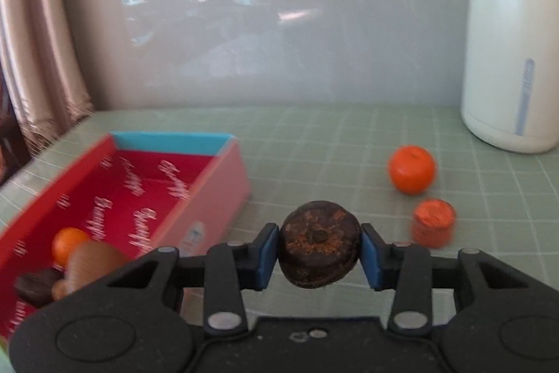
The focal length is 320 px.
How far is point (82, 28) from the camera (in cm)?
51.3
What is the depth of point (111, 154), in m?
0.291
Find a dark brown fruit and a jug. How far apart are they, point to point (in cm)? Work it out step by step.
Dark brown fruit: pixel (320, 237), depth ~ 11.4 cm
Jug: pixel (524, 10), depth ~ 21.8 cm
Gap across the image ~ 24.6 cm
Depth gap = 21.8 - 11.4 = 10.4 cm
Total distance = sqrt(gap across the image**2 + depth gap**2) = sqrt(24.6**2 + 10.4**2) = 26.7 cm
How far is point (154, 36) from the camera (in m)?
0.482
